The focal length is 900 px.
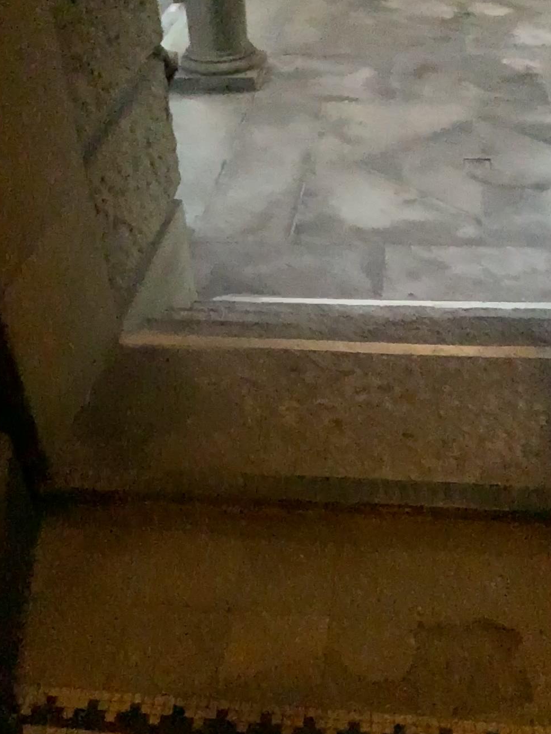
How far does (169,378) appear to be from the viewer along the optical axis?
239 centimetres

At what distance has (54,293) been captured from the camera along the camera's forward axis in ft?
6.94

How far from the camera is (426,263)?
170 inches

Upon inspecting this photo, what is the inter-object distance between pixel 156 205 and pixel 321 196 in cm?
207

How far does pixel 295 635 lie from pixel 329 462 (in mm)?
457

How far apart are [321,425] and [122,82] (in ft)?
3.94

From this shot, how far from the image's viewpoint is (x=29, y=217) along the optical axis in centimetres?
195

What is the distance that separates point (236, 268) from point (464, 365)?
2.15 metres

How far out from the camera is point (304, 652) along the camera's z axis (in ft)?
5.53

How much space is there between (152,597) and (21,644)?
264 mm

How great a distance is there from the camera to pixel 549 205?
15.5 ft

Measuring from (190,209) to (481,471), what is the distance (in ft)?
10.6

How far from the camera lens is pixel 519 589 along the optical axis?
177 centimetres

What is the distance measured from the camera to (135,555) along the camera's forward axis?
6.27ft

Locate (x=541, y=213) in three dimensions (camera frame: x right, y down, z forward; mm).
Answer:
(1381, -799, 4646)

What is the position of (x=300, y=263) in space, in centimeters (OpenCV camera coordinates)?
(12, -50, 436)

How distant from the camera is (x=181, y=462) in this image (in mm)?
2085

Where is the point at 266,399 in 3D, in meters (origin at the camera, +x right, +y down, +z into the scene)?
(-0.02, 0.08, 2.28)
